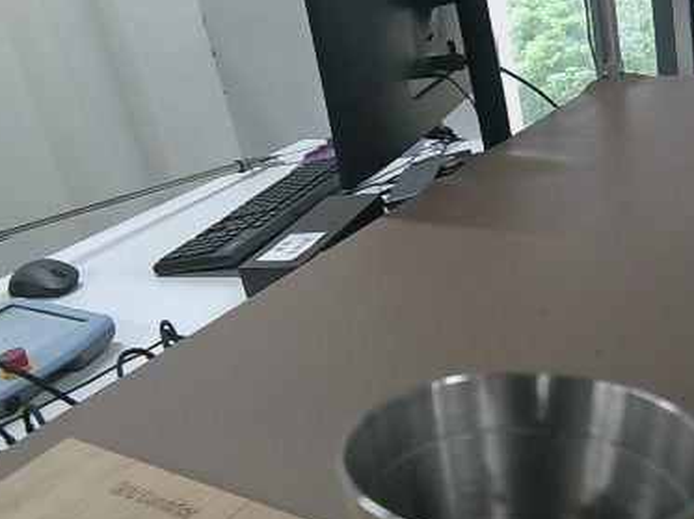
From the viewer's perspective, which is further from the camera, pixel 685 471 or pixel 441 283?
pixel 441 283

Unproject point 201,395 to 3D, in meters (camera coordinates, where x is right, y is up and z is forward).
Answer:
(-0.105, -0.099, 0.647)

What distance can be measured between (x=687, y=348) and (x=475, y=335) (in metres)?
0.154

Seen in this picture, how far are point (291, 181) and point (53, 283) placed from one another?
1.339ft

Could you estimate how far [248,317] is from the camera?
759mm

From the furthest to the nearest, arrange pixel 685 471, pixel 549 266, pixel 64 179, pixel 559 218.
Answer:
pixel 64 179 → pixel 559 218 → pixel 549 266 → pixel 685 471

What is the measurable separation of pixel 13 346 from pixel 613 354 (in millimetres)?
696

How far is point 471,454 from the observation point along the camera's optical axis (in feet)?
0.398

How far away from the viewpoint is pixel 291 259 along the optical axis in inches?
38.25

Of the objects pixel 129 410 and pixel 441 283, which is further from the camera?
pixel 441 283

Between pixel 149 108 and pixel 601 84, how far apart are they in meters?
1.592

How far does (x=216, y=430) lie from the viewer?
0.594 metres

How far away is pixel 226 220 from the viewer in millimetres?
1329

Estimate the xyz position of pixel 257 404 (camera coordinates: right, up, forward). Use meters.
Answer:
(-0.061, -0.101, 0.613)

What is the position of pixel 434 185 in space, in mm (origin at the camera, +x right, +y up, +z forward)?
(101, 86, 999)

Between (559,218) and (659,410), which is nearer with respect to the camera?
(659,410)

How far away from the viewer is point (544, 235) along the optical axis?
0.788 m

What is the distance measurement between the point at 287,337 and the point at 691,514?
620mm

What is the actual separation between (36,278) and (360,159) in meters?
0.538

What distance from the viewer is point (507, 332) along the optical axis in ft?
2.063

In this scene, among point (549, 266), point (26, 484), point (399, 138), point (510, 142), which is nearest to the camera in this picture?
point (26, 484)

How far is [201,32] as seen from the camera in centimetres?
234.0

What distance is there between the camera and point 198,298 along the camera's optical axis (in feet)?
3.607
